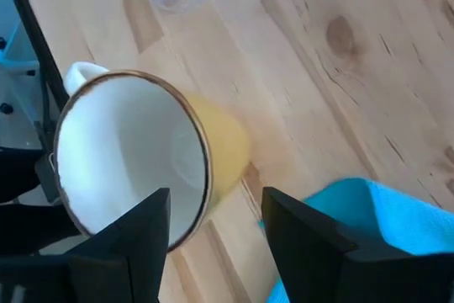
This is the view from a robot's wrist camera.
best vertical move in the frame to get closer to the handle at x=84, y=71: up
Considering only the image's vertical axis, the way the mug lies from the handle is down.
Looking at the mug, you'd find the gripper off to the right in this shot.
Compared with the jaws, the handle is further to the left in the image.
